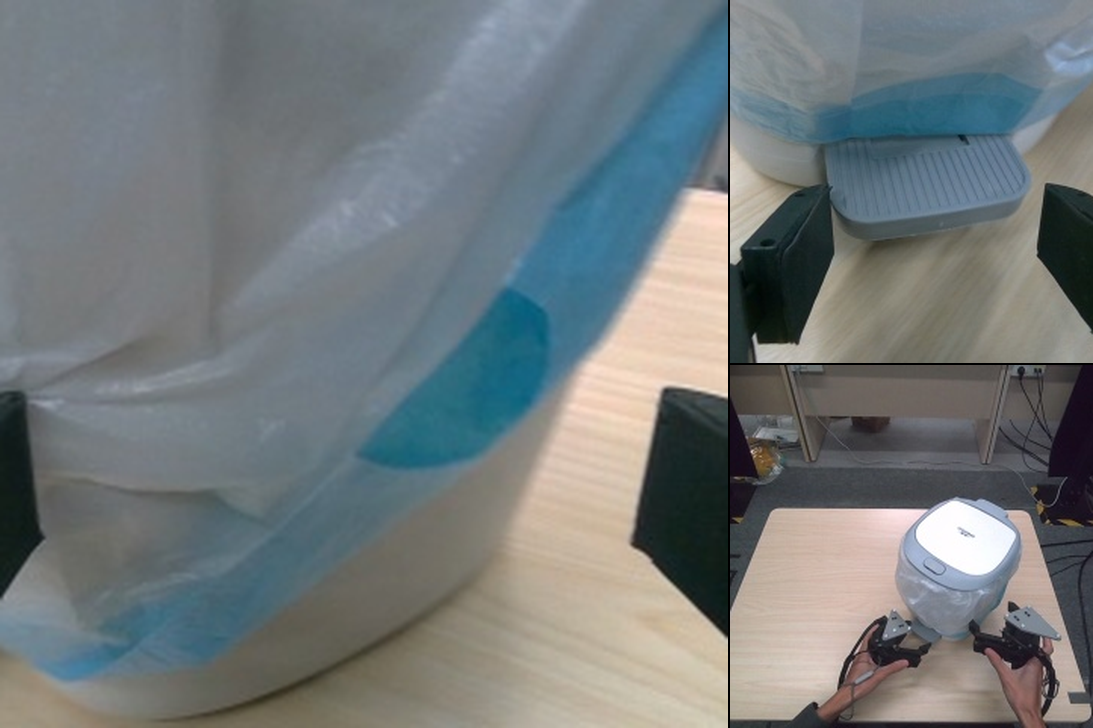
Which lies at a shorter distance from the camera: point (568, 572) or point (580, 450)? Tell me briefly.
Point (568, 572), I think.
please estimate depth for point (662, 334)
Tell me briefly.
Approximately 33.4 cm.
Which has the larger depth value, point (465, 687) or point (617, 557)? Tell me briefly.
The more distant is point (617, 557).
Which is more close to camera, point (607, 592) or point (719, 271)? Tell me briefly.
Pretty sure it's point (607, 592).
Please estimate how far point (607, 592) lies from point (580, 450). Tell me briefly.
roughly 6.3 cm
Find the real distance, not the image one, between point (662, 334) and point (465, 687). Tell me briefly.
Straight line: 20.8 cm.
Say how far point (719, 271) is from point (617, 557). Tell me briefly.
I'd say 21.6 cm.
